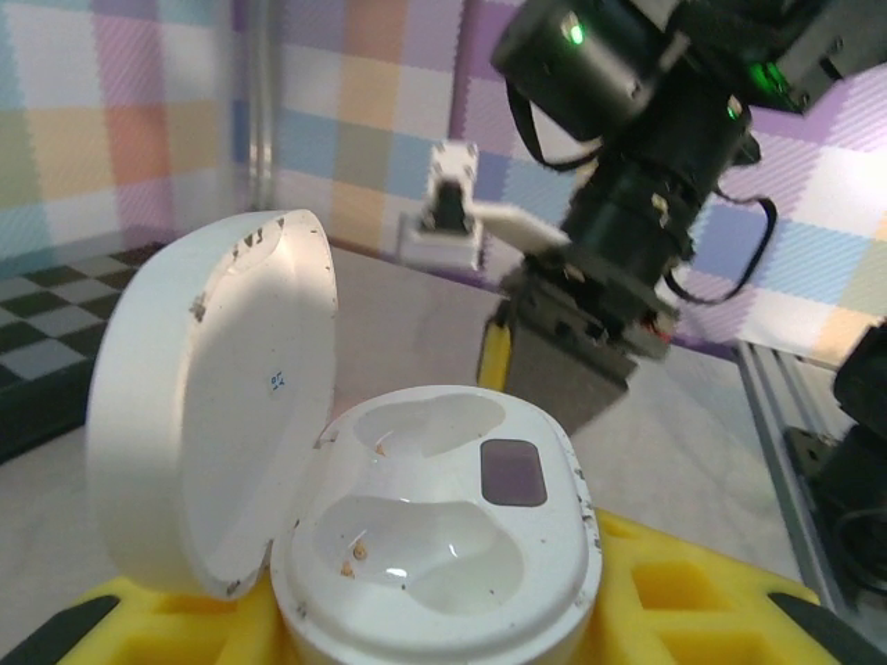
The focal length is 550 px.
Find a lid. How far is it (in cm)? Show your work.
Pixel: (211, 398)
Edge pixels: (184, 591), (236, 217)
Size in the image = sqrt((236 - 184)^2 + (591 - 217)^2) = 378 px
True size: about 4.1 cm
Distance = focal length * true size / size in the image = 550 * 4.1 / 378 = 6.0 cm
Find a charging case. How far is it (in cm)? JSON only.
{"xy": [420, 525], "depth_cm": 6.4}
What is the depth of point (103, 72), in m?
0.572
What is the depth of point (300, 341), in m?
0.091
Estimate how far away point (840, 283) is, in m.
0.657
